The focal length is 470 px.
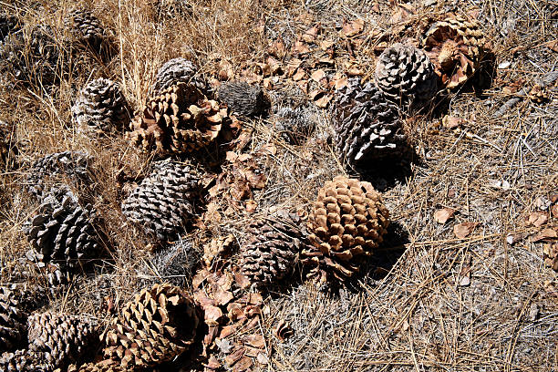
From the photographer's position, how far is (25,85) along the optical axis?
3.41 meters

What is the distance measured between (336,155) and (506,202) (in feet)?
3.01

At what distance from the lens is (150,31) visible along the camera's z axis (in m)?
3.39

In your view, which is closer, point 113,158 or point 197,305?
point 197,305

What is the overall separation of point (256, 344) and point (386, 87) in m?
1.59

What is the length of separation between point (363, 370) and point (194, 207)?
1.28 meters

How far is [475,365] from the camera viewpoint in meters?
1.99

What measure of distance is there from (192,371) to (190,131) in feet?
4.34

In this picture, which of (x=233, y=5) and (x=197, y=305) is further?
(x=233, y=5)

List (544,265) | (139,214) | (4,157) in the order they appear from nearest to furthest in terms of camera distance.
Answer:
(544,265) → (139,214) → (4,157)

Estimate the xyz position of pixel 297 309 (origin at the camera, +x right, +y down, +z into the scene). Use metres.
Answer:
(0.09, 0.61, 2.30)

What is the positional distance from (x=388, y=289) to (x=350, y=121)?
878mm

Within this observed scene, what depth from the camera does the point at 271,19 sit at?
10.9 feet

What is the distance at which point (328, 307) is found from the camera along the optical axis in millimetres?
2266

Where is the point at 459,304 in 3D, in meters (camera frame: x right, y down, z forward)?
(0.83, 0.55, 2.14)

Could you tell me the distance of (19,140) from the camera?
3127 mm

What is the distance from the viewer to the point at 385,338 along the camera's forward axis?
6.98ft

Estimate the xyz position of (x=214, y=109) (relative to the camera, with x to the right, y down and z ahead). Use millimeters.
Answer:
(-400, -473, 2893)

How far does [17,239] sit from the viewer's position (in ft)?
8.84

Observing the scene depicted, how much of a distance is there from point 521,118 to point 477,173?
0.43 metres

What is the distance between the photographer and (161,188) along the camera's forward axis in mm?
2633

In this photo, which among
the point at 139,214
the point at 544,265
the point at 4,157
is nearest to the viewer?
the point at 544,265

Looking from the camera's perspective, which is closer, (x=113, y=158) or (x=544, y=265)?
(x=544, y=265)
